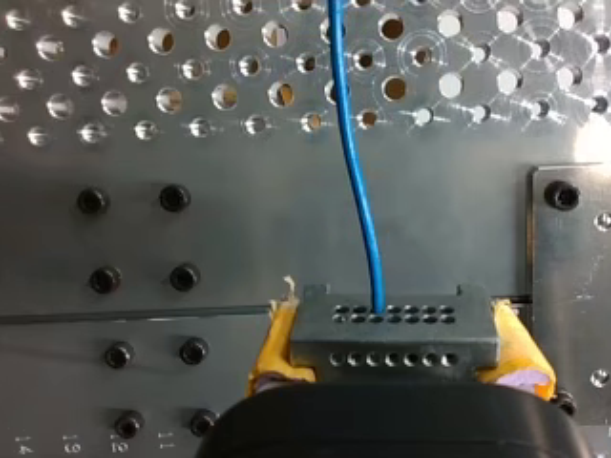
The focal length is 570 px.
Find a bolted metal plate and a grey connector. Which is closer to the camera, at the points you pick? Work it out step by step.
Bolted metal plate: pixel (600, 287), depth ≈ 21.1 cm
Grey connector: pixel (392, 321), depth ≈ 11.7 cm
Depths: 11.7 < 21.1
Answer: grey connector
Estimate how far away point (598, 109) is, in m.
0.20
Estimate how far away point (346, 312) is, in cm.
11.9
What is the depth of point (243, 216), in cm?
21.4
